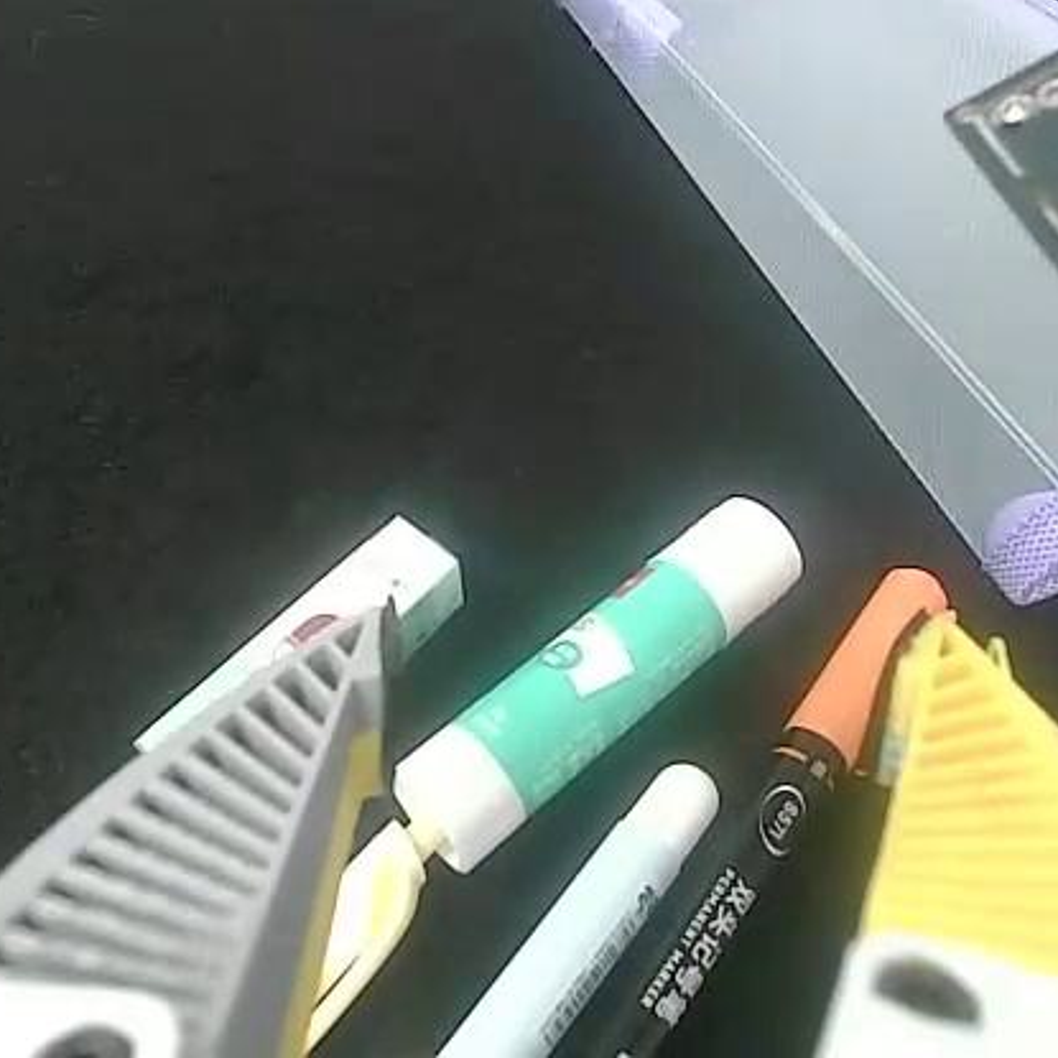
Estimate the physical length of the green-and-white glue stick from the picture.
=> Around 8.5 cm
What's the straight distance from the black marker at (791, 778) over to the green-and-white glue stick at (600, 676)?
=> Around 3.5 cm
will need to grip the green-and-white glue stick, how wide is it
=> Around 1.9 cm
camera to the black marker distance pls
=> Around 19.1 cm
